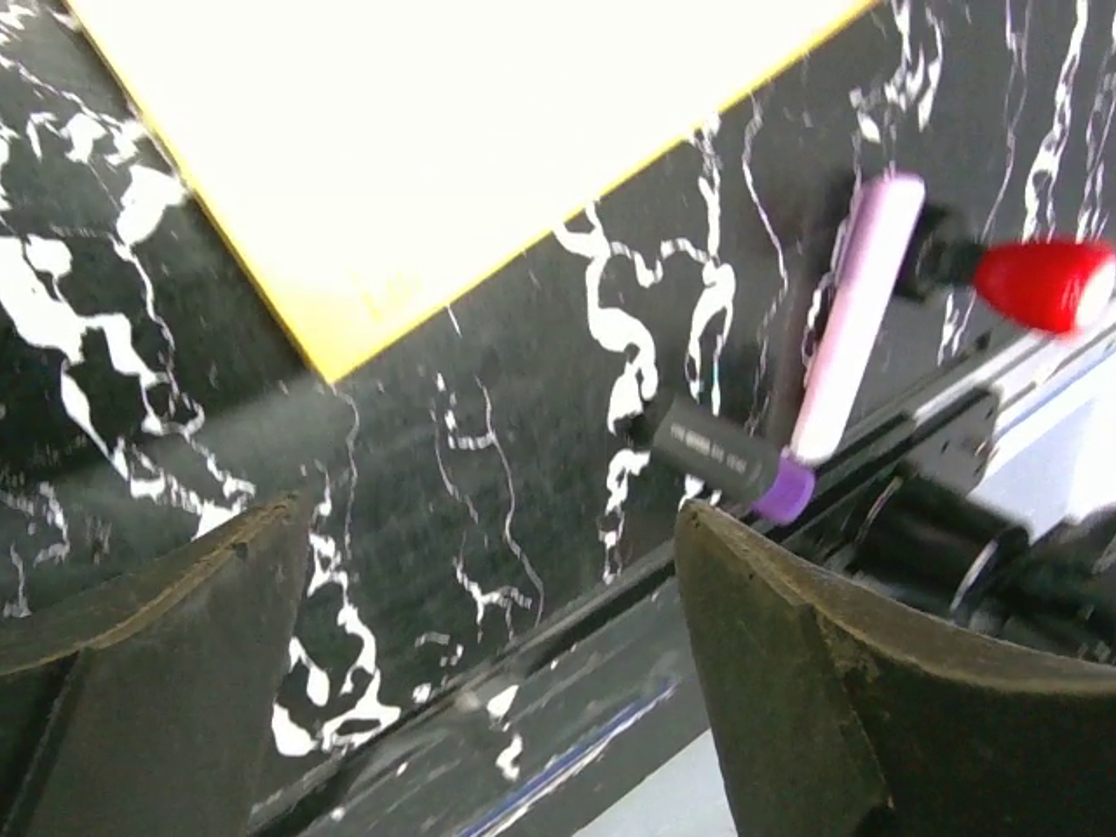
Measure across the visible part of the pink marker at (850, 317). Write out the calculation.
Actual span ≈ 12.2 cm
Endpoints: (802, 463), (899, 172)
Span in the image = √((899 − 802)² + (463 − 172)²) = 307 px
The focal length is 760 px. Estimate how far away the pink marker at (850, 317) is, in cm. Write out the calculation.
Depth = focal length × actual span / span in the image = 760 × 12.2 / 307 = 30.2 cm
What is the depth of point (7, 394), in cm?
16.1
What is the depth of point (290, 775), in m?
0.251
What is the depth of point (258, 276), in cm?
17.6
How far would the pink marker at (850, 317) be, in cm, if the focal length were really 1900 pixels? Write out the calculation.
Depth = focal length × actual span / span in the image = 1900 × 12.2 / 307 = 75.5 cm
